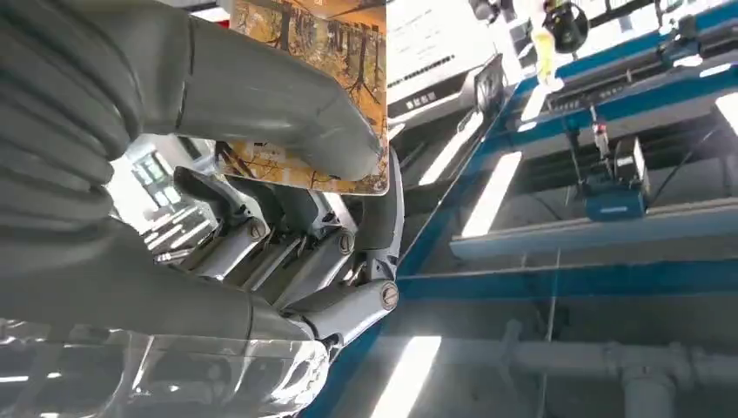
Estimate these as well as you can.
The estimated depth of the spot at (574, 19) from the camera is 1.42 m.
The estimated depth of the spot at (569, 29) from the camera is 1.45 m.
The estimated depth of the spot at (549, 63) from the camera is 1.53 m.
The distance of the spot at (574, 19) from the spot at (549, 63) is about 0.17 m.
